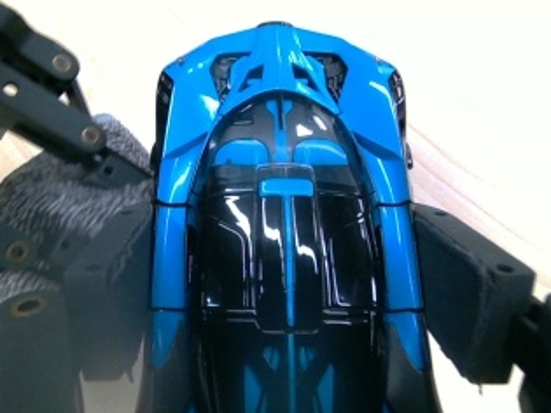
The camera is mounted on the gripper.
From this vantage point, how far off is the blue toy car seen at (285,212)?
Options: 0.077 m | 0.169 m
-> 0.077 m
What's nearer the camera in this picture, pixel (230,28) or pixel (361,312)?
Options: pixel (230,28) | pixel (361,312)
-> pixel (361,312)
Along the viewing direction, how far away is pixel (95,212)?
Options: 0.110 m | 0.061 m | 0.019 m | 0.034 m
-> 0.110 m
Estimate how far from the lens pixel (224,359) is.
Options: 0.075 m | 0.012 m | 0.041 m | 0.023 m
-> 0.075 m
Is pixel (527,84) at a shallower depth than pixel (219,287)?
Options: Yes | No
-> No
